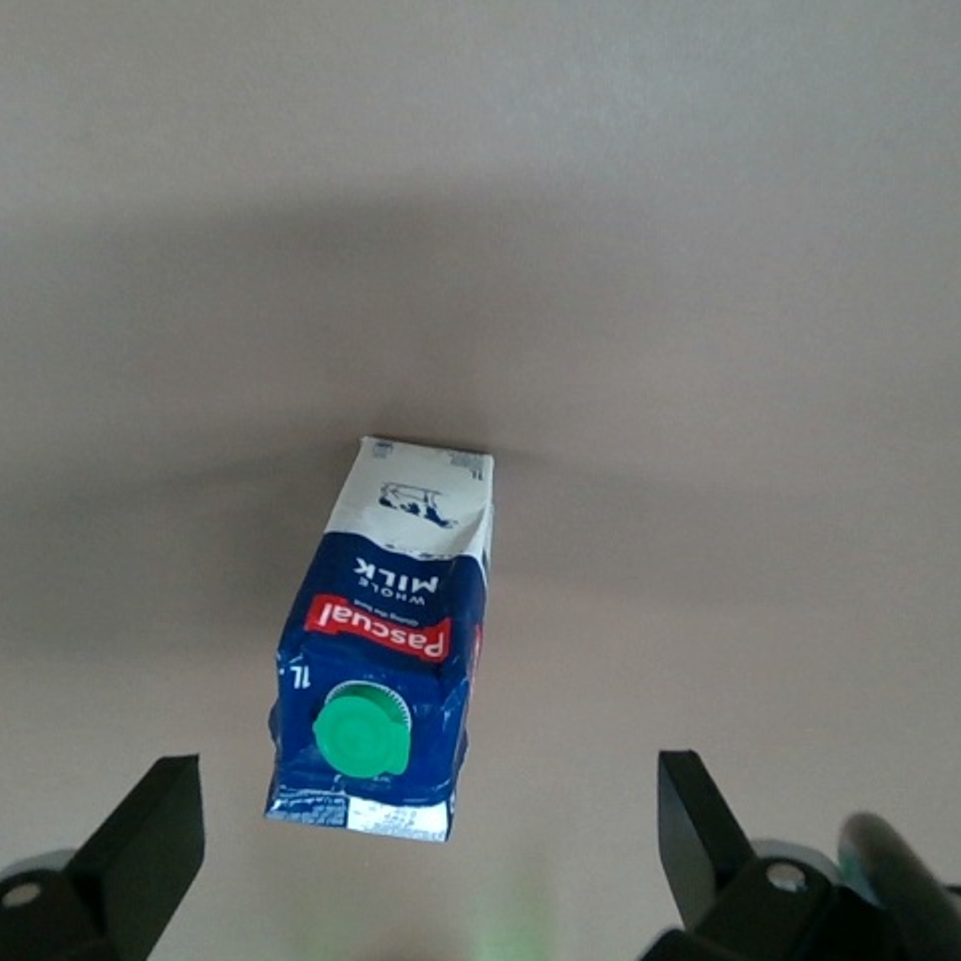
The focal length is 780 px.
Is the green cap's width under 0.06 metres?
Yes.
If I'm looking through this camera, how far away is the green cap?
0.265 metres.
